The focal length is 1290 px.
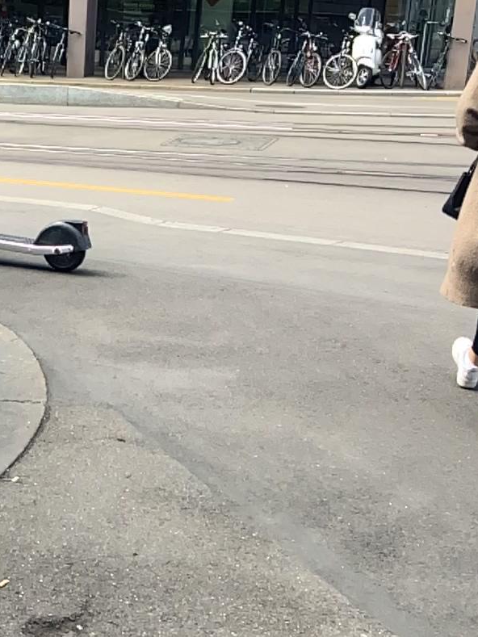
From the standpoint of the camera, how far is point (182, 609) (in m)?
3.17

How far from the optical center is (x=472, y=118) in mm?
4591

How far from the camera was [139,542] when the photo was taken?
3.53 meters

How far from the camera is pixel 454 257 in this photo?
15.3 feet

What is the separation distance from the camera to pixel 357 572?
11.4ft

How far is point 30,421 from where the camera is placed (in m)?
4.33

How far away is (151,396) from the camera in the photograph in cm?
470
